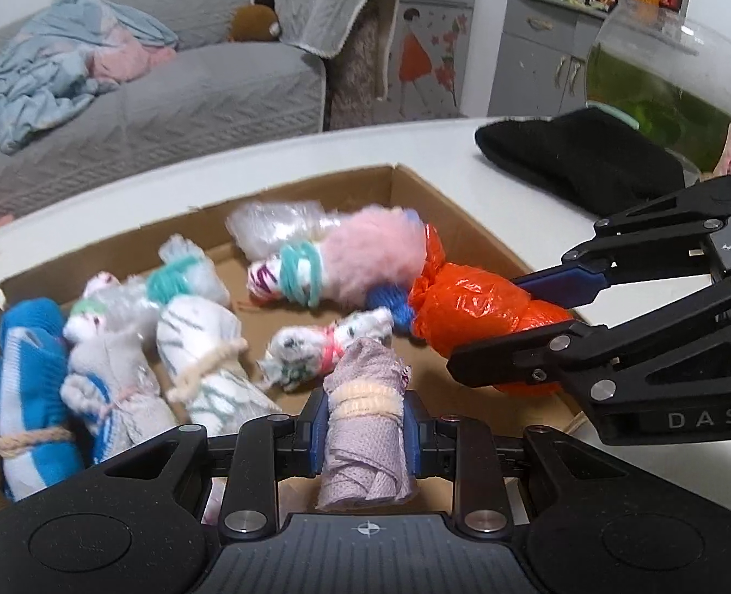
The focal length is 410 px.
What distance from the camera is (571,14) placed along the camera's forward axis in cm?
96.7

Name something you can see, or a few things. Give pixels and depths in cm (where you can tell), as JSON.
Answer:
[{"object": "black cloth", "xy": [576, 162], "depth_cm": 35.9}, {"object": "mauve cloth roll", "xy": [364, 445], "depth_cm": 13.1}, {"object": "glass fish bowl", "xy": [669, 80]}, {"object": "shallow cardboard box", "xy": [413, 184], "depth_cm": 28.6}]

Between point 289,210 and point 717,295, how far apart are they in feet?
0.773

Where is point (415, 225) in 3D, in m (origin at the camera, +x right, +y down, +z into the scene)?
(0.030, -0.044, 0.245)

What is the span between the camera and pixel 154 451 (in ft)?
0.276

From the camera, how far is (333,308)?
0.252 meters

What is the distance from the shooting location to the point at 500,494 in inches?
2.67

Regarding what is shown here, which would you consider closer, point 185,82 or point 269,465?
point 269,465

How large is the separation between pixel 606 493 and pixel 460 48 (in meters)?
1.741

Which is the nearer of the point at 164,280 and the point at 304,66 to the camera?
the point at 164,280

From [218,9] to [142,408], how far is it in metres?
1.572

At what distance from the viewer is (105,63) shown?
34.63 inches

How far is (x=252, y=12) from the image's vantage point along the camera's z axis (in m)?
1.156

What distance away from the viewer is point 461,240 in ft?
0.849

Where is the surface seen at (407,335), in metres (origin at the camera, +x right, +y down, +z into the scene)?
(0.025, 0.023, 0.241)

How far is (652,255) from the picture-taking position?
0.436ft

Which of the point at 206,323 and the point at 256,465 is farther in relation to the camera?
the point at 206,323

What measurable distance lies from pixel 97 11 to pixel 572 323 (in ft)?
5.237
